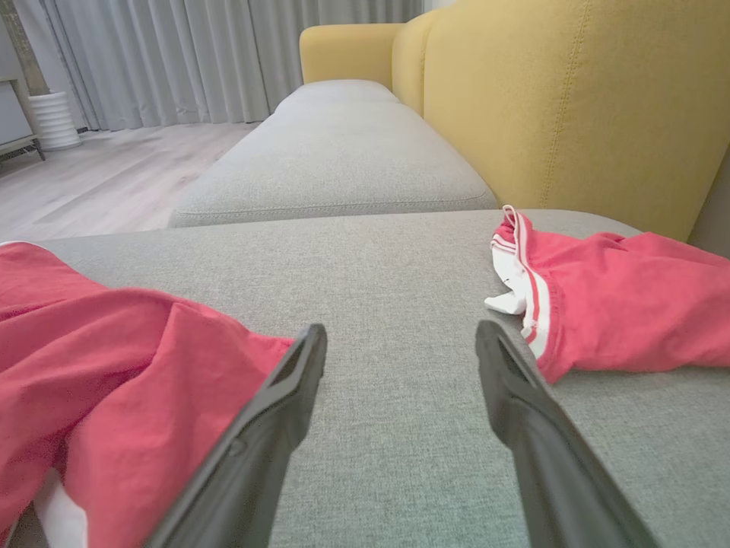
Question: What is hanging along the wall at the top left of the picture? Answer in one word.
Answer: Curtains

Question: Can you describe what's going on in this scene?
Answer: A gripper with two dark fingers is positioned over a grey sofa seat, with red fabric lying on either side of it. The sofa has a yellow back, and the red cloth on the right has white striped trim. Beyond the sofa are a pale wood-look floor and long grey drapes.

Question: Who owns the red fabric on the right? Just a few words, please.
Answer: Can't tell from the photo.

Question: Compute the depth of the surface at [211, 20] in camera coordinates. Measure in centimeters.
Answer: 321.9

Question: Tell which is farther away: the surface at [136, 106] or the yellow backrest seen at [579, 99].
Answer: surface at [136, 106]

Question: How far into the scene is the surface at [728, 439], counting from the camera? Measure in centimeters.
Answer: 16.1

